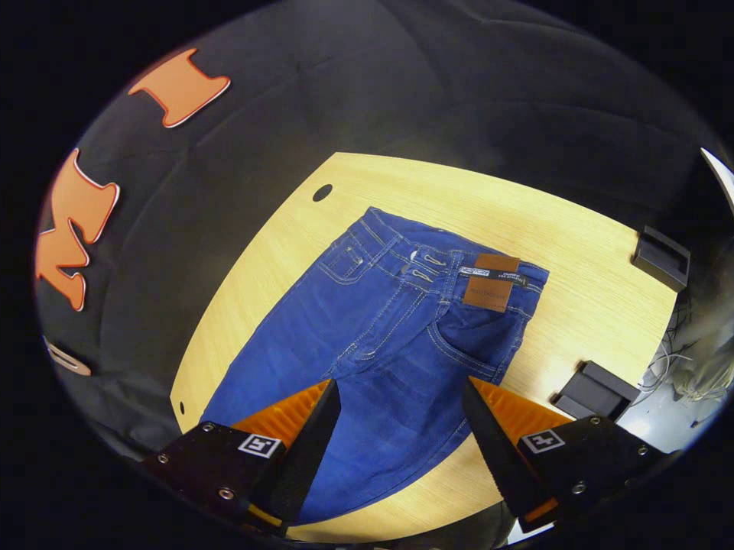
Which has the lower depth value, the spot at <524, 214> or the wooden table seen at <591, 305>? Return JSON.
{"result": "wooden table seen at <591, 305>"}
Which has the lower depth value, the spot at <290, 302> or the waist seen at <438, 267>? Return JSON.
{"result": "waist seen at <438, 267>"}
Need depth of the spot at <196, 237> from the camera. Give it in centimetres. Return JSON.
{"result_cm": 44.9}
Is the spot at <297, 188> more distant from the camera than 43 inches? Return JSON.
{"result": false}
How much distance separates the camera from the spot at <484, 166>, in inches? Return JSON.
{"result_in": 24.3}
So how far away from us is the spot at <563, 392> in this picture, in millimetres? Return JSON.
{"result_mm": 133}
